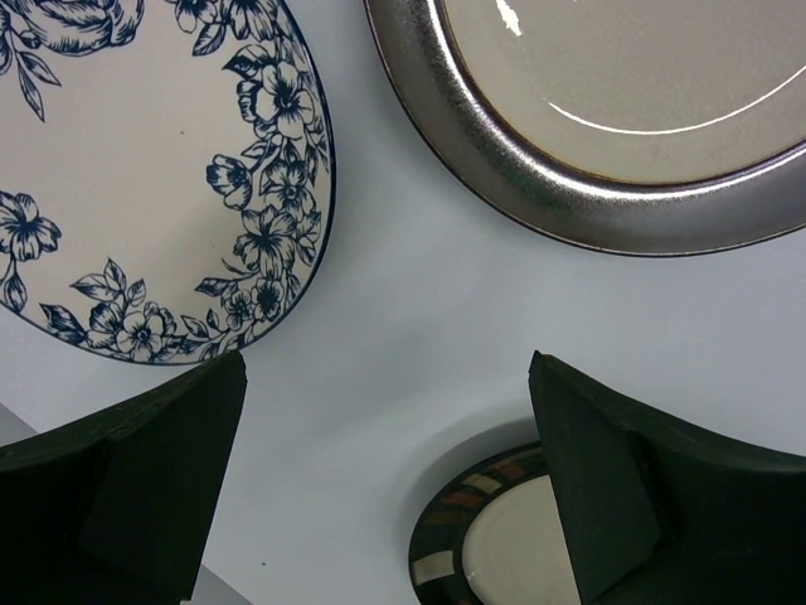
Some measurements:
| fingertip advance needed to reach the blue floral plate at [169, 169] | 11.1 cm |
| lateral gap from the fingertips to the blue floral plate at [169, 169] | 10.2 cm to the left |
